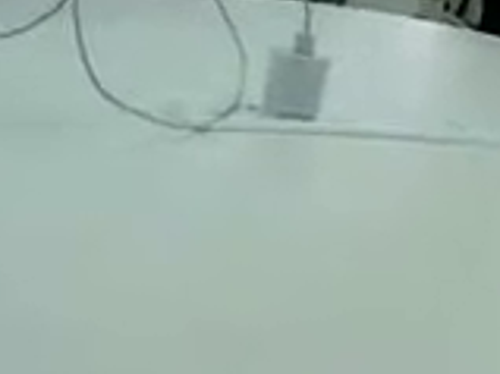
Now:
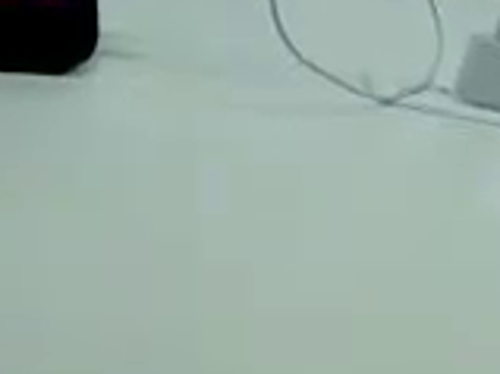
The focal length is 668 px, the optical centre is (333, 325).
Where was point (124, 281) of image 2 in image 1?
out of view
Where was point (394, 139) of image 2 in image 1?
[212, 162]
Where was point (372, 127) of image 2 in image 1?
[190, 154]
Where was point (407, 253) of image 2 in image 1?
[237, 264]
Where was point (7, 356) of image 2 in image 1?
out of view
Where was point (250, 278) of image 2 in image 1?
[101, 311]
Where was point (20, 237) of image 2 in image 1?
out of view
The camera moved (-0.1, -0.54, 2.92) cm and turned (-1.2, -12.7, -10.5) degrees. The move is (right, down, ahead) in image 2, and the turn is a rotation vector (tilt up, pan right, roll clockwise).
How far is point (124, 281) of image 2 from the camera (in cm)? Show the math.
In image 1: out of view, so can't triangulate
Estimated depth ~ 24.8 cm
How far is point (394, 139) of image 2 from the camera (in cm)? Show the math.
In image 1: (212, 162)
Lens distortion: too large to triangulate
Estimated depth ~ 40.1 cm
